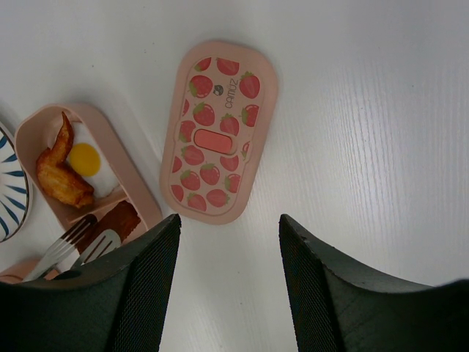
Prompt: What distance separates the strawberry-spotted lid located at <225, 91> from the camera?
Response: 28.1 cm.

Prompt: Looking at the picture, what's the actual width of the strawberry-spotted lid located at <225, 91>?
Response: 10.1 cm.

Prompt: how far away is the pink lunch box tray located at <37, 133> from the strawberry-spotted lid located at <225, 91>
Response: 22.3 cm.

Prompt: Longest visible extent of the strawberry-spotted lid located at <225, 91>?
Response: 18.6 cm.

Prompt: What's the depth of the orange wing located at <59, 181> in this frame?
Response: 32.3 cm.

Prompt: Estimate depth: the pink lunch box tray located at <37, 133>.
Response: 32.3 cm.

